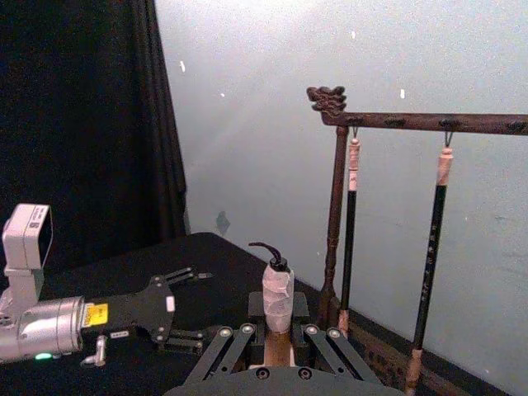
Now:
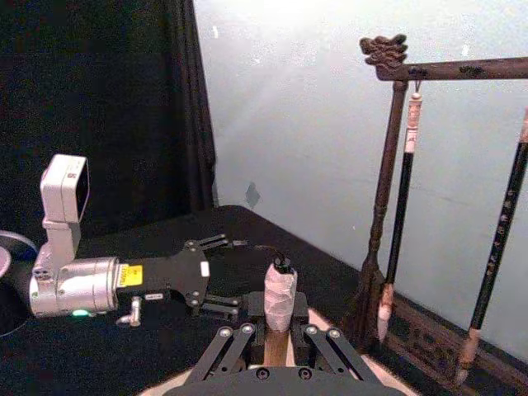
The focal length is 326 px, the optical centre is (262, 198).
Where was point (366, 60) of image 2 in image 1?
[313, 107]
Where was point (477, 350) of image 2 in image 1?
[419, 368]
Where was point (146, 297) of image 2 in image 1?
[111, 335]
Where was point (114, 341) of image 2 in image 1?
[80, 381]
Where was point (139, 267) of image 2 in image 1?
[105, 306]
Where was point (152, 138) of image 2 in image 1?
[121, 168]
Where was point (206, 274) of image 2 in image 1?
[172, 309]
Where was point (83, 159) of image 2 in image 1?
[46, 207]
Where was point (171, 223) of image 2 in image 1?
[141, 254]
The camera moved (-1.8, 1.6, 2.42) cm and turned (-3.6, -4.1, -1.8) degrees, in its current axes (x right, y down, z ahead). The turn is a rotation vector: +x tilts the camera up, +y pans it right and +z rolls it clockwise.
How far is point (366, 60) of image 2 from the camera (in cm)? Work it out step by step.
In image 1: (313, 107)
Lens distortion: small
Corrected for the turn = (313, 107) rotated by (3.6, 4.1, 1.8) degrees = (342, 85)
Shift in y = 85 - 60 = 25 px
Pixels from centre = 85 - 198 = -113 px
Depth = (focal length * move down - pixels from centre * move ahead) / shift = (326 * 1.6 - (-113) * 2.42) / 25 = (521.6 - (-273.46)) / 25 = 795.06 / 25 = 31.8 cm
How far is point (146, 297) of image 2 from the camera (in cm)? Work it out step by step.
In image 1: (111, 335)
Lens distortion: small
Corrected for the turn = (111, 335) rotated by (3.6, 4.1, 1.8) degrees = (138, 304)
Shift in x = 138 - 146 = -8 px, too small to triangulate
Estimated depth ≈ 34.3 cm
